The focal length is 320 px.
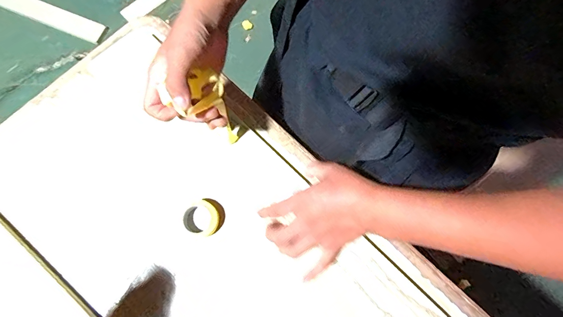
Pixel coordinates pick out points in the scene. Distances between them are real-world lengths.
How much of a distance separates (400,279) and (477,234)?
146 mm

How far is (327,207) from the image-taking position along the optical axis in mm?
383

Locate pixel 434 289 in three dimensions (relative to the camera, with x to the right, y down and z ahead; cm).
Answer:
(21.3, 18.2, 43.8)

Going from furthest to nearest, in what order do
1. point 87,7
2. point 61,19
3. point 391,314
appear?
point 87,7, point 61,19, point 391,314

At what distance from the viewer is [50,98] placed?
0.509m

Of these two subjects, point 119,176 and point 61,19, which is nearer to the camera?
point 119,176

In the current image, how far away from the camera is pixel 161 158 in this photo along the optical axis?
1.950ft

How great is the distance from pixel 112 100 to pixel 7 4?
1.685m

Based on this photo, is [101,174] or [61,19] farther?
[61,19]

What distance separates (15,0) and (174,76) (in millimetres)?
1954

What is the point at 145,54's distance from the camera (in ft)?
1.822

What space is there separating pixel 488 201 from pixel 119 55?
579 millimetres

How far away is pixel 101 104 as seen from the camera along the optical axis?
0.546 metres

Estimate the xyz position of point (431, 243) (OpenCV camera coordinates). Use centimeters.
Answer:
(16.3, 9.2, 34.2)

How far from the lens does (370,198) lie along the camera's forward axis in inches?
14.39

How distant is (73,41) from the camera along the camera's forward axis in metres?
1.662

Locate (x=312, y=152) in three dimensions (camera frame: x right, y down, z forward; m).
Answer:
(0.048, -0.010, 0.493)

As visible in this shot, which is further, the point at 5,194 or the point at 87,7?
the point at 87,7

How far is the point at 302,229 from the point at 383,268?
0.459ft

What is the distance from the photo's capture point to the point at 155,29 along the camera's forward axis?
1.777ft

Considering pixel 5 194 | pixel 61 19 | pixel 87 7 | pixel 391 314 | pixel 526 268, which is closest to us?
pixel 526 268

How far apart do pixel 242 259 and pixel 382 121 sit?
397 mm

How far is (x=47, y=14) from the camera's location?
1.630 m
